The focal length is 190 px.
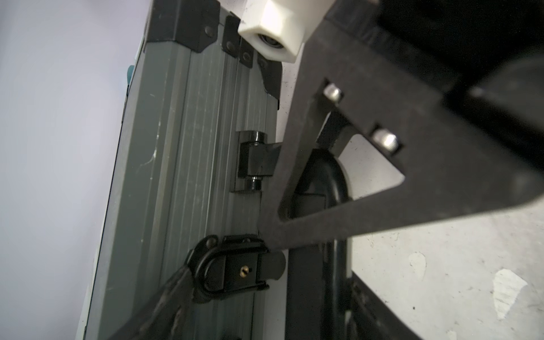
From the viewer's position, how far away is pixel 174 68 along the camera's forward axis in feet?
0.334

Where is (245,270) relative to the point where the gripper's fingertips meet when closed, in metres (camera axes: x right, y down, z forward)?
(-0.013, 0.005, 0.013)

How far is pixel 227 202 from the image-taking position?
11.7 cm

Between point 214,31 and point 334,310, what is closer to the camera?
point 334,310

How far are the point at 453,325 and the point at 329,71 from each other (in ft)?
0.628

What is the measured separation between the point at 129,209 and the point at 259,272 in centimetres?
7.6

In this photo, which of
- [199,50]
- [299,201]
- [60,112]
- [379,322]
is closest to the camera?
[379,322]

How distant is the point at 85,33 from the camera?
39.8 cm

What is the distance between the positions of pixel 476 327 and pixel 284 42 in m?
0.216

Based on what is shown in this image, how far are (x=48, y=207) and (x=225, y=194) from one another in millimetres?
526

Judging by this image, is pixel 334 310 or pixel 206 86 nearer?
pixel 334 310

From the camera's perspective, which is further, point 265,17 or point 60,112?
point 60,112

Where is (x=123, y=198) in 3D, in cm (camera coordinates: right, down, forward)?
(-6.7, 1.3, 8.9)

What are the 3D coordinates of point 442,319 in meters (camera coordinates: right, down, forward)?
(0.128, 0.104, 0.140)

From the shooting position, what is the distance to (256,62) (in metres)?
0.141

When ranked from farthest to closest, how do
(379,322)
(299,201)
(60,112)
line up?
(60,112), (299,201), (379,322)

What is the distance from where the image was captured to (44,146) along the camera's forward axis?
382mm

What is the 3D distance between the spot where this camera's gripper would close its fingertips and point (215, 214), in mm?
42

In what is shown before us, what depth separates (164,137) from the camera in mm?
97

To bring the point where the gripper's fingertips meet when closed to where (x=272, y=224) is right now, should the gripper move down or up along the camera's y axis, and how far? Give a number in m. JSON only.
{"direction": "up", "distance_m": 0.027}

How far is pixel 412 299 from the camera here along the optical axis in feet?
0.492

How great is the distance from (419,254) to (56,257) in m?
0.663

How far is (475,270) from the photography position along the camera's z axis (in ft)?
0.439

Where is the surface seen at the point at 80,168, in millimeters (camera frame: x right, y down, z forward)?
(-423, 2, 428)

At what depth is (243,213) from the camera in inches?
4.88

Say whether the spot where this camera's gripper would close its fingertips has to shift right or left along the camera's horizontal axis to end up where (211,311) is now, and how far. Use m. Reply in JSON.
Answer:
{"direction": "left", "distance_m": 0.032}
